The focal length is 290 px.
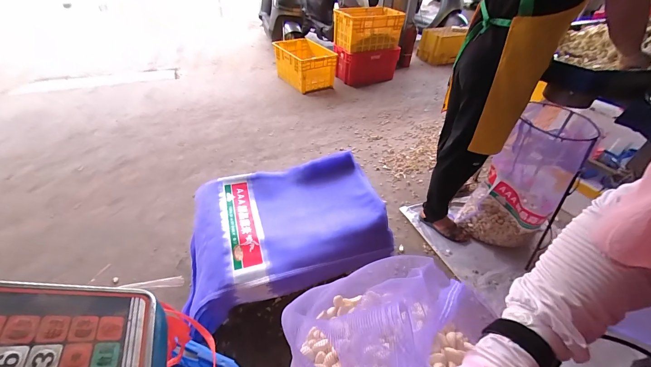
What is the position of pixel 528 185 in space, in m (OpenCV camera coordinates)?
(0.975, 0.008, 1.381)

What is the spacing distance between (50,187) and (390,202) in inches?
72.25

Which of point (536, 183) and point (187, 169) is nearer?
point (536, 183)

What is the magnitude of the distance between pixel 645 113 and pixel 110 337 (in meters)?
1.314

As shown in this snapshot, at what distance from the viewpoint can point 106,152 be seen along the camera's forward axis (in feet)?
5.980

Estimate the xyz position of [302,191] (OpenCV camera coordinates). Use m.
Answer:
(-0.097, 0.033, 1.191)

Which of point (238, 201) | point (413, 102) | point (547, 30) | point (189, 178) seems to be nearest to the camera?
point (547, 30)

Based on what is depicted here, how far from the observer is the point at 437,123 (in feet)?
7.553

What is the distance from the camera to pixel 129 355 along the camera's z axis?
22.5 cm

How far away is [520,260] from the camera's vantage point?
4.451 ft

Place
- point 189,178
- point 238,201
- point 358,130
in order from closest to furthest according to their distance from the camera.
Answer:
1. point 238,201
2. point 189,178
3. point 358,130

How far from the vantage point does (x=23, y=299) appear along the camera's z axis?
0.211 metres

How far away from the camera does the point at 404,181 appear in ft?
5.809

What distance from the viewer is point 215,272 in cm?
90.0

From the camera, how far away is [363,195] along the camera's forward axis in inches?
45.60

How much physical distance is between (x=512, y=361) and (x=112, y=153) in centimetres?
223.5

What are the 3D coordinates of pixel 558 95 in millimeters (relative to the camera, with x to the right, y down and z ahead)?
(811, -307, 1001)

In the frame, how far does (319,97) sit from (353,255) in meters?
1.870

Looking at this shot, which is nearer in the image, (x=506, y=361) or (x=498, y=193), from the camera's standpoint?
(x=506, y=361)

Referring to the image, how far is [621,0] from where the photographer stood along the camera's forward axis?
2.643 ft

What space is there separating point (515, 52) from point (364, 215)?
72.4 centimetres

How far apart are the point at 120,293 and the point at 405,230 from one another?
1.367 m

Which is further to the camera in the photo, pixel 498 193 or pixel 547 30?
pixel 498 193
